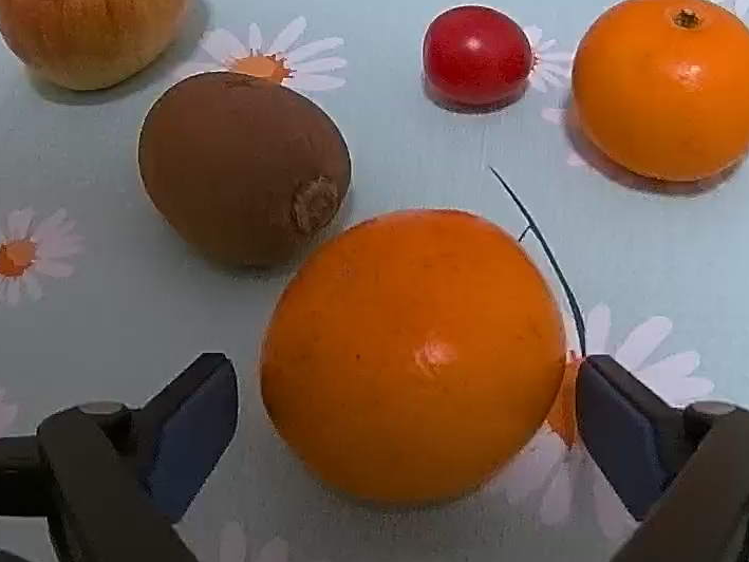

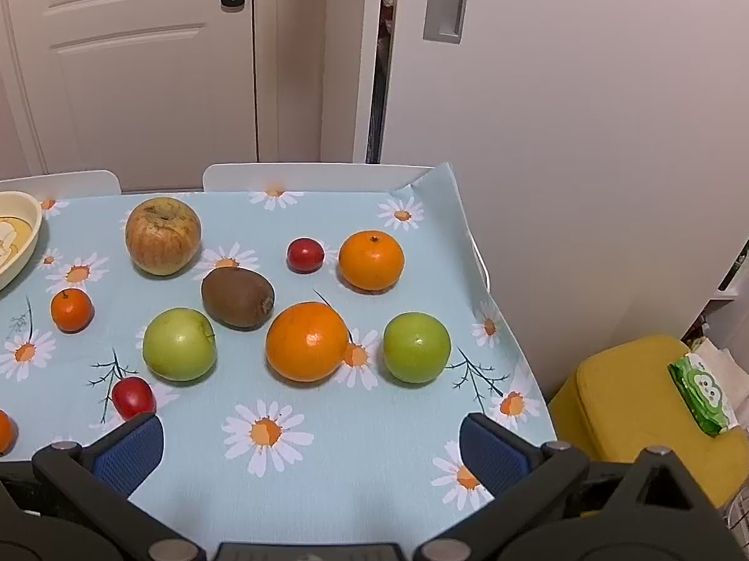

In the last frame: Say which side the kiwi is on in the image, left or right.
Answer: left
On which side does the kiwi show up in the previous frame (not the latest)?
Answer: left
